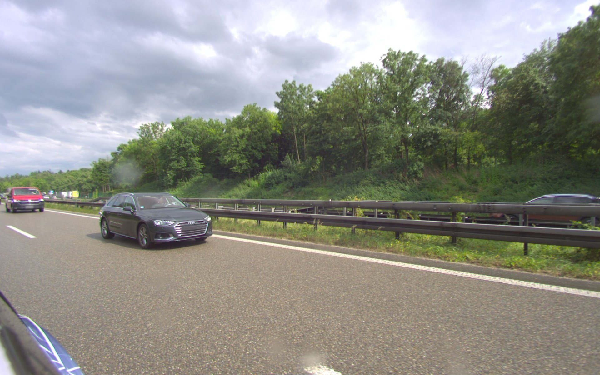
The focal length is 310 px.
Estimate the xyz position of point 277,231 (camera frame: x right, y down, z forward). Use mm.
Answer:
(-588, 1403, 10002)

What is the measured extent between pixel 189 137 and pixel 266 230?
63.6 m

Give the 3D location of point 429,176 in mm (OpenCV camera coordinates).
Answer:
(14947, -1044, 34619)

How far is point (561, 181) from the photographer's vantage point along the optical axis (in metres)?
26.0

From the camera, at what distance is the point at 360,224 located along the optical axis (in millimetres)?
8242

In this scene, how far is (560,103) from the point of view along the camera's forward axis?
29.5 m

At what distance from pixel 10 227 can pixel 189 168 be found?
5882 cm

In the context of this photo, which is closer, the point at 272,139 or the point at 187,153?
the point at 272,139

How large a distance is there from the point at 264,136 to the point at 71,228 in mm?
44317

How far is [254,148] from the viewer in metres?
54.2

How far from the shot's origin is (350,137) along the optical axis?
40446 millimetres

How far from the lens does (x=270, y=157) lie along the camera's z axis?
189ft

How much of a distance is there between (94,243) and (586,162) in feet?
116

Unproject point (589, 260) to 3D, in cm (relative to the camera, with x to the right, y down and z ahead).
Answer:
(521, 127, 553)

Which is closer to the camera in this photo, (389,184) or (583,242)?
(583,242)

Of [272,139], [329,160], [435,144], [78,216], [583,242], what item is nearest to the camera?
[583,242]

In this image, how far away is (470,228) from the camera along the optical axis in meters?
6.56

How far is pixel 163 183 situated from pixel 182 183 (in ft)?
13.5

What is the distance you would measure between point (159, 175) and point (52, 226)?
57369mm

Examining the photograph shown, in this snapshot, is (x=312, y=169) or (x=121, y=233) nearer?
(x=121, y=233)

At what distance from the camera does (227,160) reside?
51.8m

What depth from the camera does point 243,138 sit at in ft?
179

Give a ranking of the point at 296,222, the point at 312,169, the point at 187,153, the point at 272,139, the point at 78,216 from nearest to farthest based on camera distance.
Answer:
the point at 296,222
the point at 78,216
the point at 312,169
the point at 272,139
the point at 187,153
